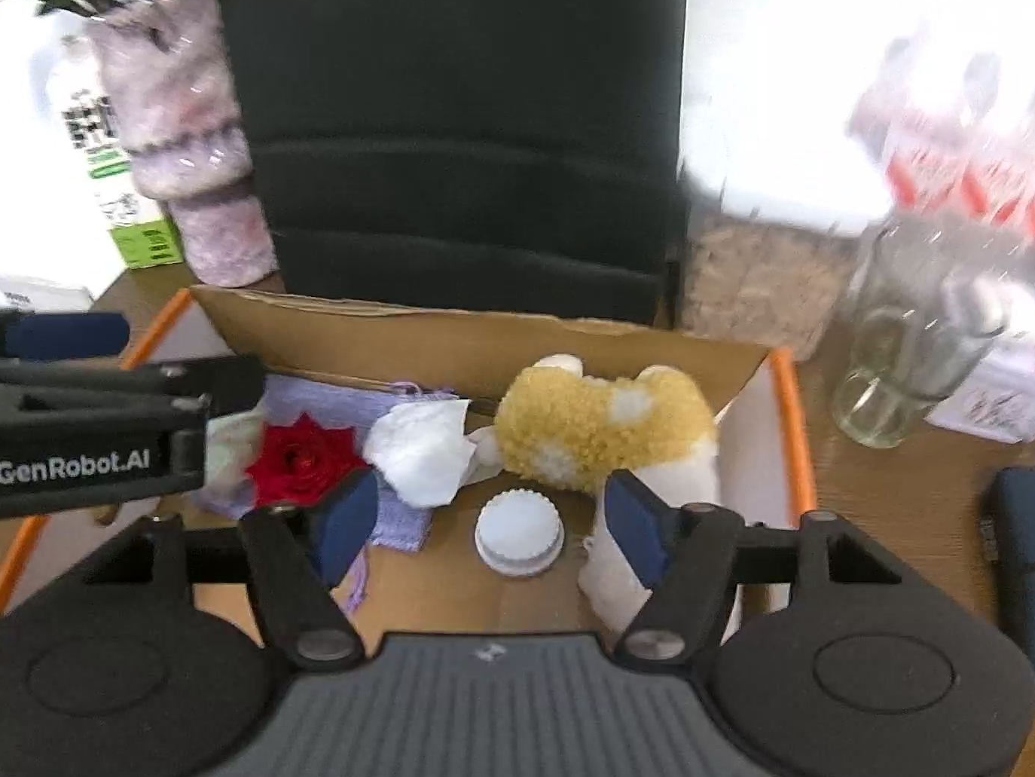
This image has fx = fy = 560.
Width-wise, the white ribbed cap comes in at 0.039 m.
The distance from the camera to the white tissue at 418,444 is 0.252 m.
